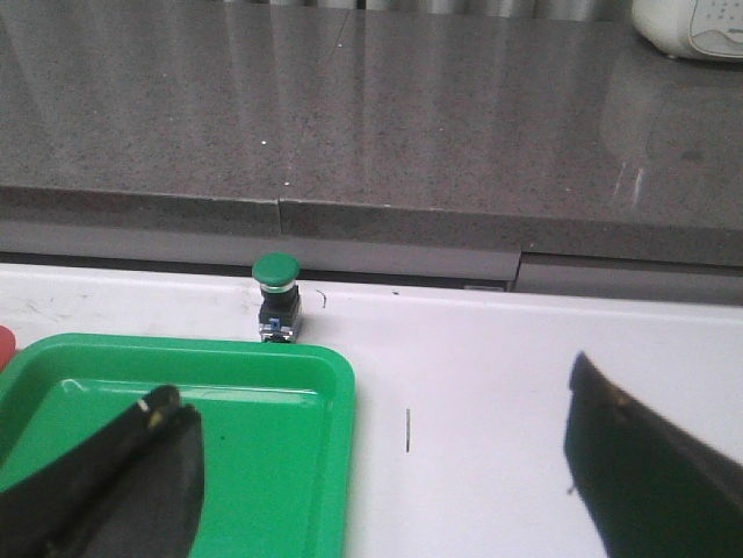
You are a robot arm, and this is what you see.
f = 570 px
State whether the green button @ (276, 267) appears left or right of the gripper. Left.
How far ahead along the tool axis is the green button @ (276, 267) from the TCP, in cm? 33.6 cm.
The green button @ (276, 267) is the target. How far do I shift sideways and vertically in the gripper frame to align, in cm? Left: 8.0 cm; down: 9.4 cm.
